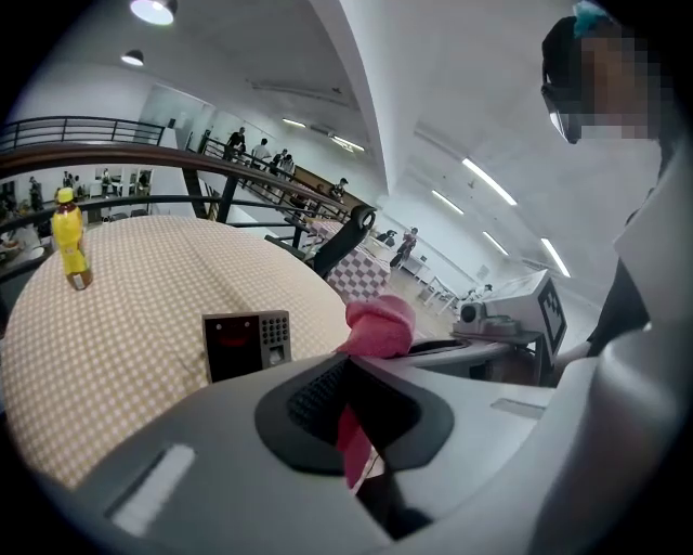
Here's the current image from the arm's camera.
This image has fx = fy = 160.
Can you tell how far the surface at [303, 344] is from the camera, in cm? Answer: 44.0 cm.
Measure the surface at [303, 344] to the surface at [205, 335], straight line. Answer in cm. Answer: 27.2 cm.
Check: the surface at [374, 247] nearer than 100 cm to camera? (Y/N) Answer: N.
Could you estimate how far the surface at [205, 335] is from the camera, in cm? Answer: 21.3 cm.
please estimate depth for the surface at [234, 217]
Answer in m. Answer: 3.298 m.
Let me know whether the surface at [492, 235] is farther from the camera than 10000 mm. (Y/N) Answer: N.
